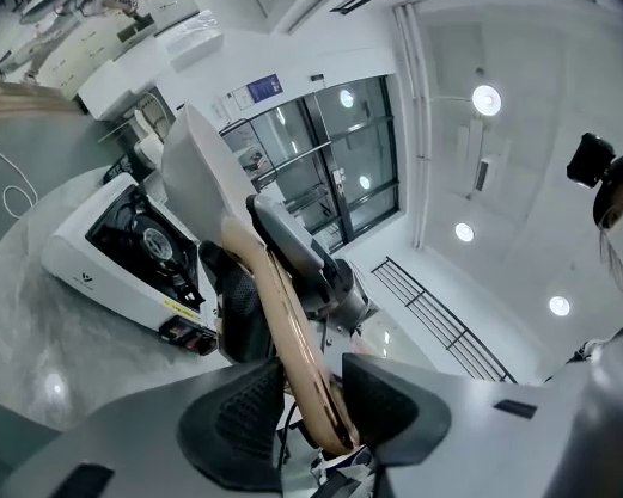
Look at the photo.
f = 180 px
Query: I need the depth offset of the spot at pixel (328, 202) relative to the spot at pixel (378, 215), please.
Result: approximately -0.95 m
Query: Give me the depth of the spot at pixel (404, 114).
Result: approximately 2.98 m
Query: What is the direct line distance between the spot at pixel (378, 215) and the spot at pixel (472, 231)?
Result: approximately 2.33 m
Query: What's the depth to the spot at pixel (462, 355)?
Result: approximately 2.80 m
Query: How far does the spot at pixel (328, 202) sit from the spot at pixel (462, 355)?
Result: approximately 4.39 m
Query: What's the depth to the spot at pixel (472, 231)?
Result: approximately 3.35 m
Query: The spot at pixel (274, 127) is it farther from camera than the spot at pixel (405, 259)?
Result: no
